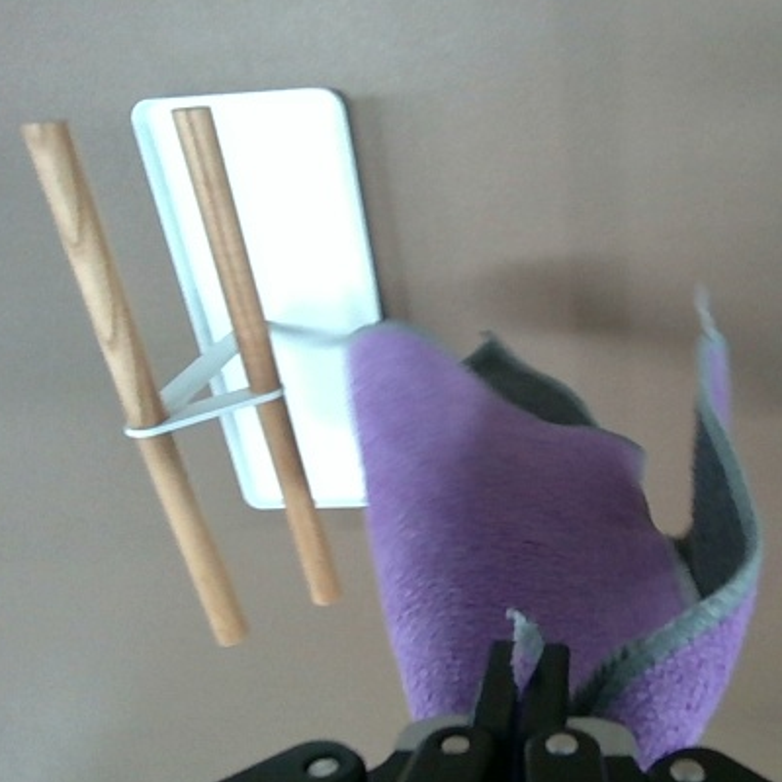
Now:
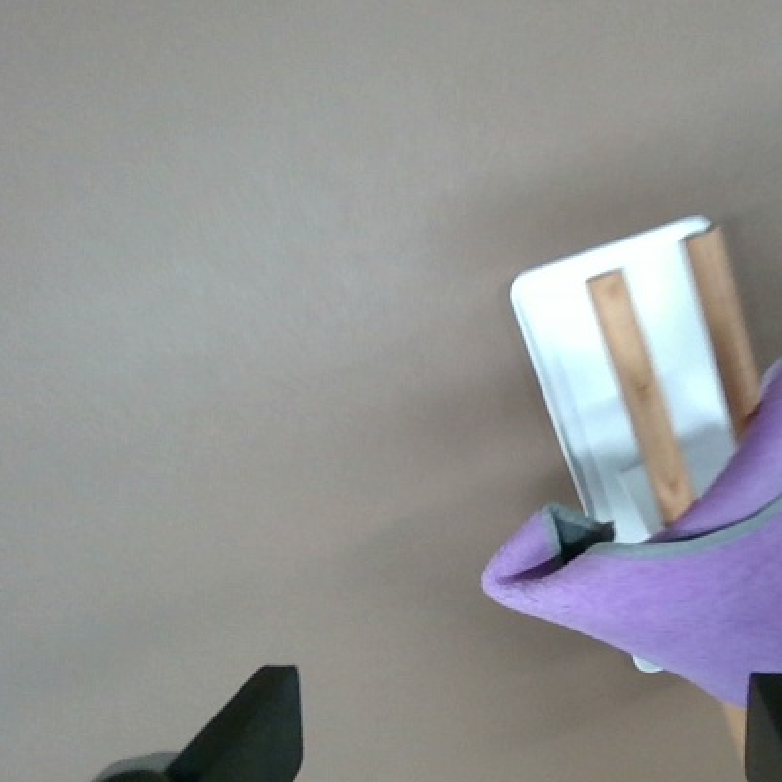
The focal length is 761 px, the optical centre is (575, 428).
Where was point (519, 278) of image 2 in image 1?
[140, 103]
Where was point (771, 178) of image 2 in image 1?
[412, 70]
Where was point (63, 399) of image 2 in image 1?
out of view
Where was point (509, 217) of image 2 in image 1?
[138, 38]
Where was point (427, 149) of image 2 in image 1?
out of view
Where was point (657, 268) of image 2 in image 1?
[280, 133]
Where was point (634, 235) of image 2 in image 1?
[262, 92]
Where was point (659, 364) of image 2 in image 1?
[279, 230]
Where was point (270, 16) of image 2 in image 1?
out of view
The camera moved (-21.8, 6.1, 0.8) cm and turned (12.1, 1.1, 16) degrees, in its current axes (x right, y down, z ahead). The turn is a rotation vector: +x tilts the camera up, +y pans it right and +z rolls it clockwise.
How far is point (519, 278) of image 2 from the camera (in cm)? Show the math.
Same point in image 1: (140, 103)
Lens distortion: small
With the camera's turn undone = (140, 103) rotated by (-12.1, -1.1, -16) degrees = (93, 401)
Shift in x = 93 - 519 = -426 px
Pixels from centre = 93 - 575 = -482 px
Depth = (focal length * move right - pixels from centre * move ahead) / shift = (761 * (-21.8) - (-482) * 0.8) / (-426) = (-16589.8 - (-385.6)) / (-426) = -16204.2 / (-426) = 38.0 cm
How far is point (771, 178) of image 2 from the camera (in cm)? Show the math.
Same point in image 1: (412, 70)
Lens distortion: small
With the camera's turn undone = (412, 70) rotated by (-12.1, -1.1, -16) degrees = (342, 303)
Shift in x = 342 - 771 = -429 px
Pixels from centre = 342 - 575 = -233 px
Depth = (focal length * move right - pixels from centre * move ahead) / shift = (761 * (-21.8) - (-233) * 0.8) / (-429) = (-16589.8 - (-186.4)) / (-429) = -16403.4 / (-429) = 38.2 cm
